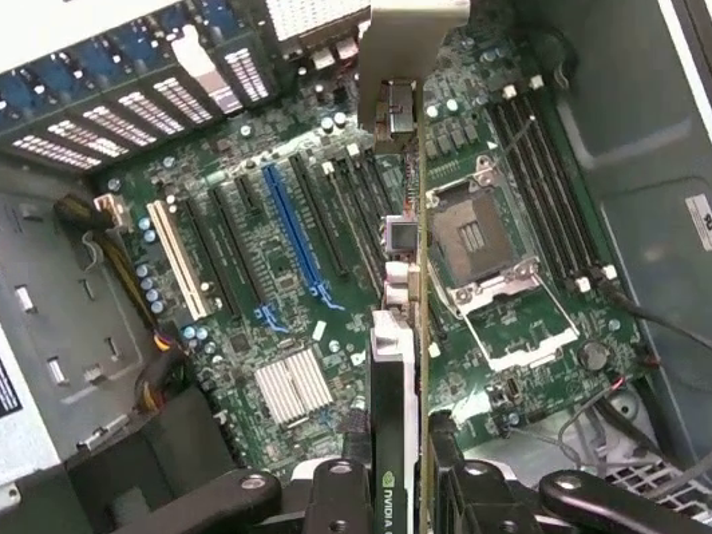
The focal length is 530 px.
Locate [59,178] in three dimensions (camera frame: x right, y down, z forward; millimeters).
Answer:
(-187, -56, 336)

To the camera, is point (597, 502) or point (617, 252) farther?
point (617, 252)

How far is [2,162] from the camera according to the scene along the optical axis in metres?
0.282

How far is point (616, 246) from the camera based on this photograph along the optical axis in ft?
1.211

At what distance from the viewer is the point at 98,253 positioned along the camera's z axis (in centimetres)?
33.3

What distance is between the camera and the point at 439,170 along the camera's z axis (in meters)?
0.375

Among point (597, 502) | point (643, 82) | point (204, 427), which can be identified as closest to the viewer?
point (597, 502)

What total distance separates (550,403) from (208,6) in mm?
335

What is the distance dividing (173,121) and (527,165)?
24.3 cm

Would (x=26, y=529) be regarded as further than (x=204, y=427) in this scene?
No

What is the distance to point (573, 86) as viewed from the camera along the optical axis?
1.149 ft

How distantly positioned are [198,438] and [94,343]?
82 mm

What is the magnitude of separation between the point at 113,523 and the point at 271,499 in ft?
0.639

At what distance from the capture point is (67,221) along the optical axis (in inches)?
12.68

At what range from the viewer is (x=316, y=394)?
14.54 inches

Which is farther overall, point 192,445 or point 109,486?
point 192,445

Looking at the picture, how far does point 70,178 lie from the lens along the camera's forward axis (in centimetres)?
34.9

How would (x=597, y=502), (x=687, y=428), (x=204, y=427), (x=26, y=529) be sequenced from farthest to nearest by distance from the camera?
1. (x=687, y=428)
2. (x=204, y=427)
3. (x=26, y=529)
4. (x=597, y=502)

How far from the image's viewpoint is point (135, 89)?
0.907 feet

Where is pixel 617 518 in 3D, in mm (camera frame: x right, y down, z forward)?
(44, 42, 87)

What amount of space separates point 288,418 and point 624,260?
0.262 meters

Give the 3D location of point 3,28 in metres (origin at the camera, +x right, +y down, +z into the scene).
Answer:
(-0.148, -0.100, 0.223)

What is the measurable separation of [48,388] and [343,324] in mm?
187
